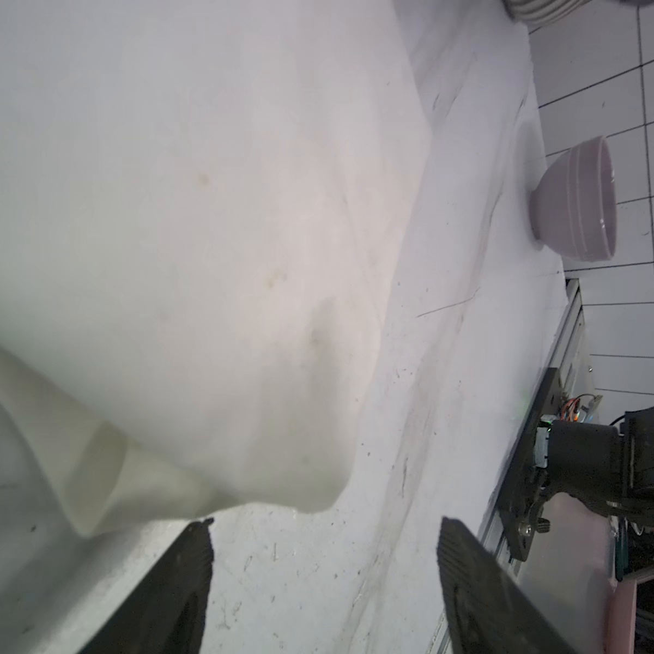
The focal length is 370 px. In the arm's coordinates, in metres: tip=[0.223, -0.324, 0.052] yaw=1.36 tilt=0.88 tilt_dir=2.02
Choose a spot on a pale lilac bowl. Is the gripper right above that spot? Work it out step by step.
Pale lilac bowl: at (577, 204)
Going straight down, the gripper lands at: (230, 496)
Error right in the picture: about 0.350 m
Error up in the picture: about 0.167 m
Picture right, in the arm's axes = (cos(yaw), sin(yaw)) = (cos(1.36), sin(1.36)) = (0.209, 0.978)
Picture up, in the arm's axes = (-sin(yaw), cos(yaw)) = (-0.978, 0.209)
Move = error right * picture right + error up * picture up = 0.350 * (0.209, 0.978) + 0.167 * (-0.978, 0.209) = (-0.090, 0.377) m
New position = tip + move = (0.223, -0.324) + (-0.090, 0.377) = (0.133, 0.053) m
Length of the move = sqrt((-0.090)^2 + 0.377^2) = 0.388 m
Lined up (within 0.02 m)? 0.388 >= 0.02, so no
